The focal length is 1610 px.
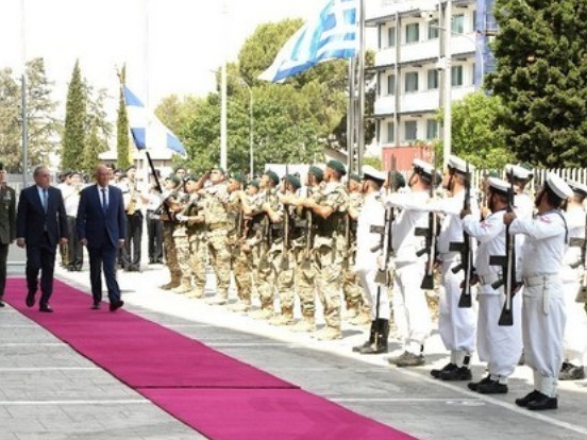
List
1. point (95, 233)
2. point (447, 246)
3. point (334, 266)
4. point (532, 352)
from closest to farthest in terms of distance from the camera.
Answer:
point (532, 352)
point (447, 246)
point (334, 266)
point (95, 233)

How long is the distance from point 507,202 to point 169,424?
361 cm

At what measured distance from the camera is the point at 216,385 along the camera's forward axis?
13.9 metres

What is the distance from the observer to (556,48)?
4806cm

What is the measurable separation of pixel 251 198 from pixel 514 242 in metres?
8.96

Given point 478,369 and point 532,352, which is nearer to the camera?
point 532,352

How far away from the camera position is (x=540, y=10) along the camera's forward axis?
48.2 meters

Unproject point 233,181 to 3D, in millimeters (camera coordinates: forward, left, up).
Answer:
(23554, 878, 567)

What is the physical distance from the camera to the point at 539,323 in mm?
12721

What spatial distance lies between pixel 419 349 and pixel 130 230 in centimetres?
1667

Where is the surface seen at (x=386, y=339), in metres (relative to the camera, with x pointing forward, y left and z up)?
(17.03, -0.99, -1.27)

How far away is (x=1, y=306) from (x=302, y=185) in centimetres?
481

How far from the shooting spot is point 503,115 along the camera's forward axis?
162 ft

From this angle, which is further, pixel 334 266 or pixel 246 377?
pixel 334 266

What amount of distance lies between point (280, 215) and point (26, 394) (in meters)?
8.19

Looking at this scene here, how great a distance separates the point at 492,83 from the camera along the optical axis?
49.3m

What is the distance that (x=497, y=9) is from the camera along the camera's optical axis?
48664mm

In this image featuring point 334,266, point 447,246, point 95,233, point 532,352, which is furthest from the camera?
point 95,233

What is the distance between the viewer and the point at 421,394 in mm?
13654

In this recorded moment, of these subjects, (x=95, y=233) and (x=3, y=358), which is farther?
(x=95, y=233)

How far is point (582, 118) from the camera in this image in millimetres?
48958

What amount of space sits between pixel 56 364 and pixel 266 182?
665 centimetres

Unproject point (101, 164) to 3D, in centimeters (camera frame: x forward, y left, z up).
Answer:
(2287, 272, 79)
